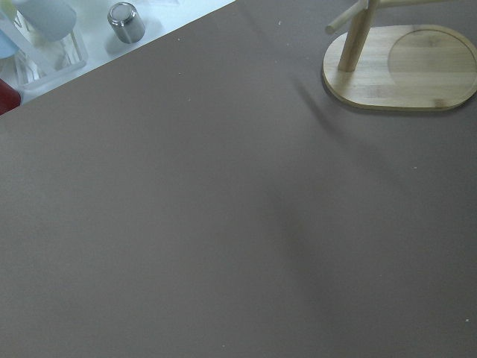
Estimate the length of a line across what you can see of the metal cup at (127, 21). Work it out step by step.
Actual size ≈ 5.6 cm
Edge pixels: (113, 29), (139, 16)
Size in pixels = √((139 − 113)² + (29 − 16)²) = 29 px
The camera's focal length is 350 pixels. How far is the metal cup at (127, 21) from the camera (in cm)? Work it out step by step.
Distance from the camera = focal length × actual size ÷ size in pixels = 350 × 5.6 ÷ 29 = 67.6 cm
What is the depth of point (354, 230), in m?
0.438
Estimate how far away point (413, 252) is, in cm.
42.3
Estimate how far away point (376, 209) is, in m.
0.443
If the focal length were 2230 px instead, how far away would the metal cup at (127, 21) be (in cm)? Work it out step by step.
Distance from the camera = focal length × actual size ÷ size in pixels = 2230 × 5.6 ÷ 29 = 430.6 cm
